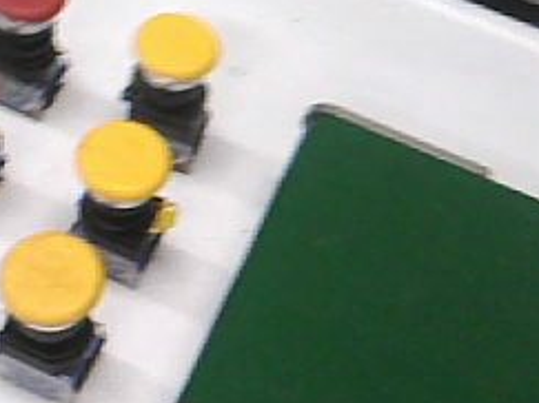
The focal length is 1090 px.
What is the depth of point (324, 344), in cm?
40.3
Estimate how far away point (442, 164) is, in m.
0.462
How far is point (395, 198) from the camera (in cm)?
44.9
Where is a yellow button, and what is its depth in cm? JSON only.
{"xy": [52, 273], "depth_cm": 39.6}
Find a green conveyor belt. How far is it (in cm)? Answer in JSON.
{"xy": [411, 339], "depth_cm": 40.9}
